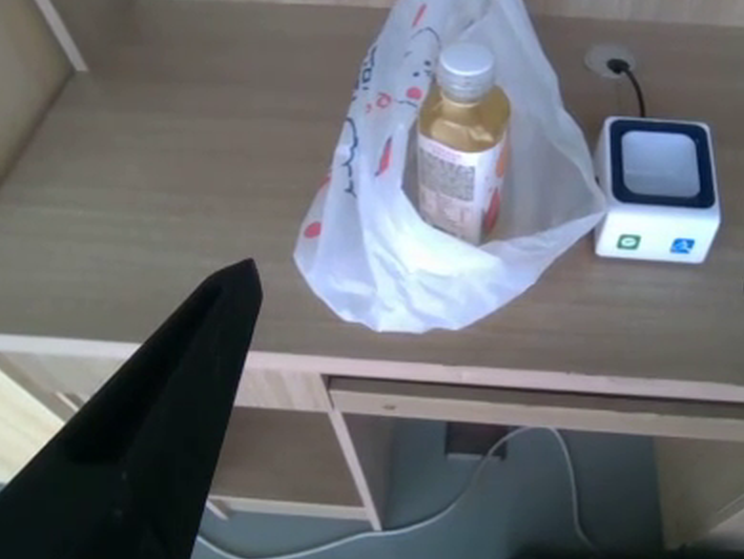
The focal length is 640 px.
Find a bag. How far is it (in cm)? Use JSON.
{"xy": [386, 262], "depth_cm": 44.2}
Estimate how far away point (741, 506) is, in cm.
80.5
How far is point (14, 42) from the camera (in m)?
0.609
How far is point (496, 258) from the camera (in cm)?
41.7
